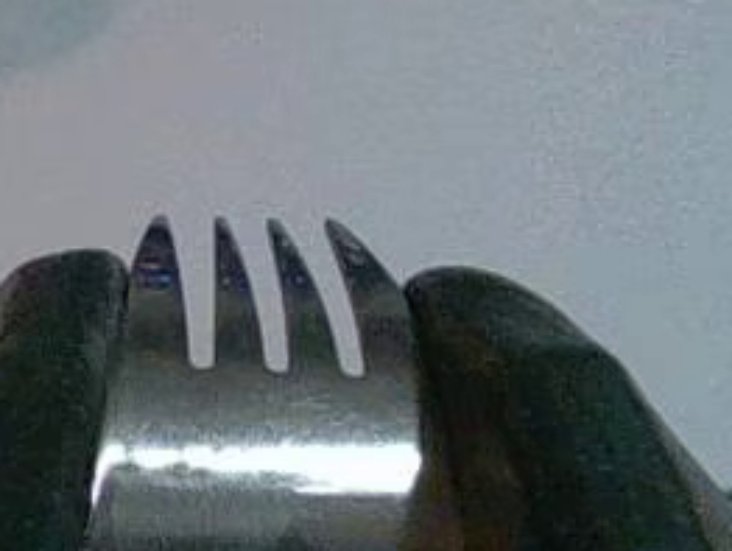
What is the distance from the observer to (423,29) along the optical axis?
440mm

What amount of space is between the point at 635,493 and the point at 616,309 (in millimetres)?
237

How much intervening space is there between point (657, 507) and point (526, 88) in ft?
1.104

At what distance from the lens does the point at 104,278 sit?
0.299 feet

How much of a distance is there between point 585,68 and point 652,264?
0.108 metres

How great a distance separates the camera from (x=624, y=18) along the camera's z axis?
0.416 metres

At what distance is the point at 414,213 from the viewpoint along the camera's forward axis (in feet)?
1.136

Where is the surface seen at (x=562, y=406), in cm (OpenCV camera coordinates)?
(1.2, 0.8, 7.4)

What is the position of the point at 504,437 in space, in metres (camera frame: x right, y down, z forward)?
(0.008, 0.010, 0.073)

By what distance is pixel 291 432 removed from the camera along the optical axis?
0.080 meters

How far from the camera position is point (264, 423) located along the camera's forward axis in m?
0.080

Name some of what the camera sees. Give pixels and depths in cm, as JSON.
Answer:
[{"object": "shiny silver metal fork", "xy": [255, 395], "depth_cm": 8.2}]

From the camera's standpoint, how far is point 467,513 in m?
0.077

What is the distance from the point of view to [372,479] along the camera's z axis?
78mm
